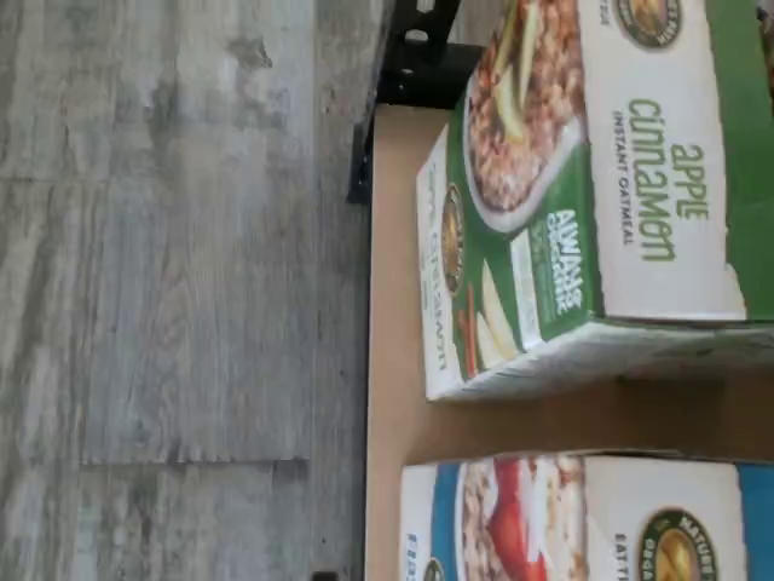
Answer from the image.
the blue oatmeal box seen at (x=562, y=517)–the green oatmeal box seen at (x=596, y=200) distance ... 8.4 cm
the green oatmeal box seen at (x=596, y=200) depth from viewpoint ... 20.0 cm
